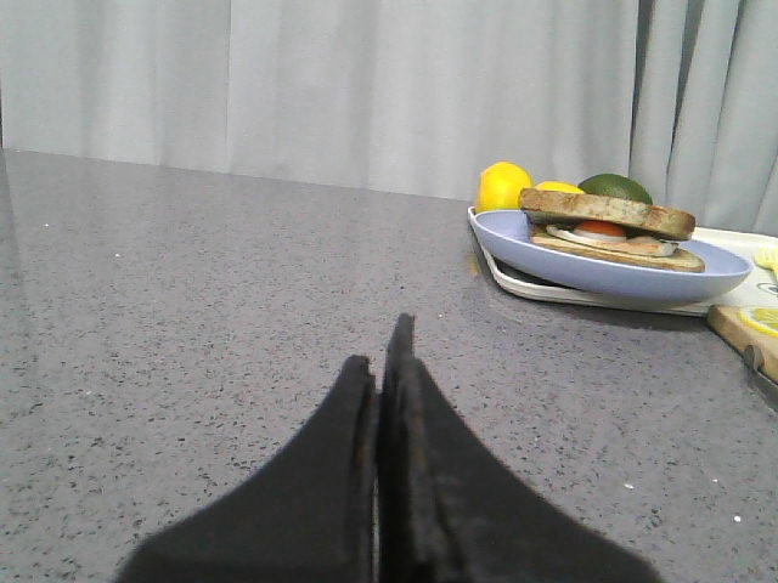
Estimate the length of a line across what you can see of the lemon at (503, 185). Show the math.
Real size ≈ 5.8 cm
Opposite edges: (478, 188), (532, 182)
Size in the image = √((532 - 478)² + (188 - 182)²) = 54 px
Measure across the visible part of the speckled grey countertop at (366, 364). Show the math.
Real size ≈ 42.2 cm
Opposite edges: (27, 364), (740, 364)
Size in the image = 740 - 27 = 713 px
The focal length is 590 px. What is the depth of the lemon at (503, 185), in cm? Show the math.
Distance from the camera = focal length · real size / size in the image = 590 · 5.8 / 54 = 63.4 cm
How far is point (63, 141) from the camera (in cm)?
77.5
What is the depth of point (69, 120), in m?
0.764
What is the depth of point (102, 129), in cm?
76.6
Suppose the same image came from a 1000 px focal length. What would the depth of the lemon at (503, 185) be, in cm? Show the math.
Distance from the camera = focal length · real size / size in the image = 1000 · 5.8 / 54 = 107.4 cm
